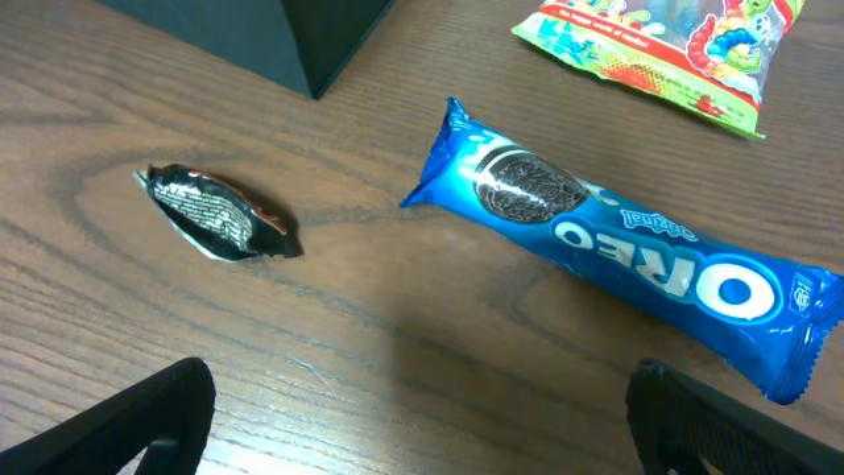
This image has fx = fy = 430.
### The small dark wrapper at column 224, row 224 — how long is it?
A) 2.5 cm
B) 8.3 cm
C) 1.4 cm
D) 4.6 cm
B)

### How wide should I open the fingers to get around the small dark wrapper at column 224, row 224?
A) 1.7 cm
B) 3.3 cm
B)

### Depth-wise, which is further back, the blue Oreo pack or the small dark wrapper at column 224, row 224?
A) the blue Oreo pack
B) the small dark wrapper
B)

